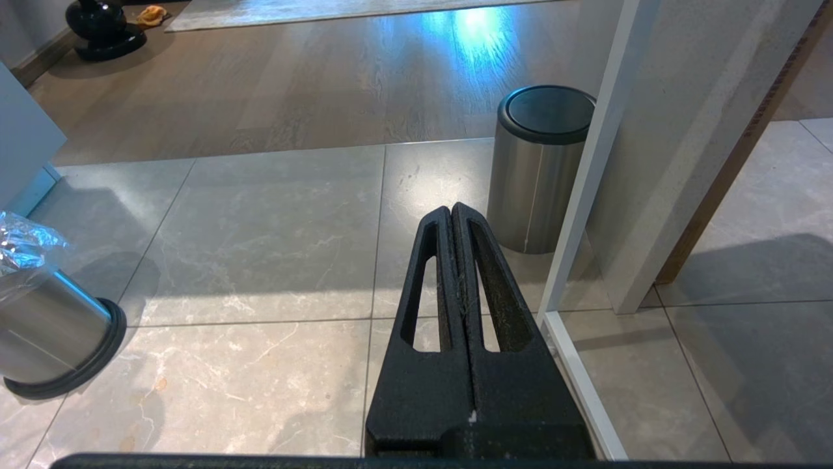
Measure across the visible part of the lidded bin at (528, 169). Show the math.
Real size ~ 35.8 cm
Edge pixels: (507, 248), (552, 85)
Size in pixels = sqrt((552 - 507)**2 + (248 - 85)**2) = 169 px
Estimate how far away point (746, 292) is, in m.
0.845
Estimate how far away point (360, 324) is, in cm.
85.7
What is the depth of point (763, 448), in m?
0.662
